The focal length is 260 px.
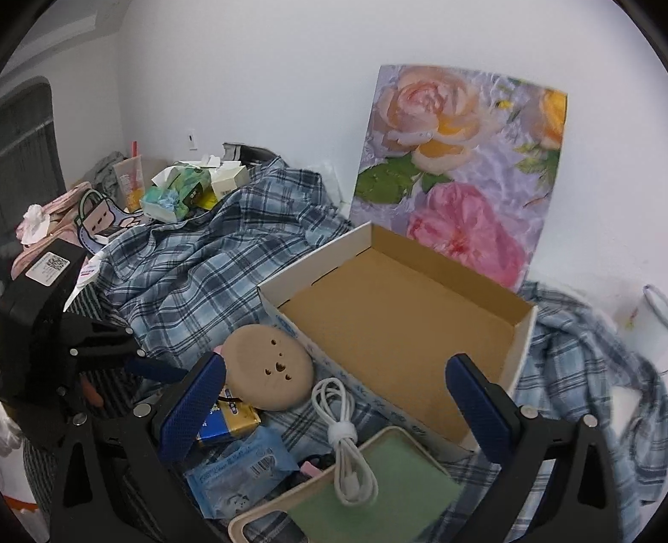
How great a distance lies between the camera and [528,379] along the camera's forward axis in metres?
0.195

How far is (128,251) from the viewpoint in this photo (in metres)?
0.359

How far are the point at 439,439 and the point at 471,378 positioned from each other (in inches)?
3.96

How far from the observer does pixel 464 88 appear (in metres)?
0.268

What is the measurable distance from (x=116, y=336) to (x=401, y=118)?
0.447 m

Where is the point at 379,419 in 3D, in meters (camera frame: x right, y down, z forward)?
(0.038, 0.121, 0.189)

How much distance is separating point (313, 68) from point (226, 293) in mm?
482

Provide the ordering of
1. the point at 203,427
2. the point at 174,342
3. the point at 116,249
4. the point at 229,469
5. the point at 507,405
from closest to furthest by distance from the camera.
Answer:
1. the point at 507,405
2. the point at 229,469
3. the point at 203,427
4. the point at 174,342
5. the point at 116,249

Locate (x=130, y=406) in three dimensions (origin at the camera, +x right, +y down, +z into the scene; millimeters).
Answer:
(-183, 120, 158)

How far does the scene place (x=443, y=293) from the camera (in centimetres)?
29.9

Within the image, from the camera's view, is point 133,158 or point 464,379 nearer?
point 464,379

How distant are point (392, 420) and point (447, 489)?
0.074 metres

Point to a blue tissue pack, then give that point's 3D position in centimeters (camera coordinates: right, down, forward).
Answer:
(241,467), at (-6.0, 12.5, 12.5)

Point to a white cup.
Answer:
(654, 318)

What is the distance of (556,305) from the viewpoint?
0.255 metres

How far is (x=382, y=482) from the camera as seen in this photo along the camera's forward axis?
128mm

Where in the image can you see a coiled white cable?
(343,437)

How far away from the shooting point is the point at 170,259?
347 mm

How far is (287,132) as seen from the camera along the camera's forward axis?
562 mm

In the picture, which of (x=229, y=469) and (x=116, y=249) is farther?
(x=116, y=249)

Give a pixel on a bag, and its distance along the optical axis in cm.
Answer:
(164, 190), 41.1 cm

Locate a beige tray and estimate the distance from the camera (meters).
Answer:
(386, 497), 0.119 meters
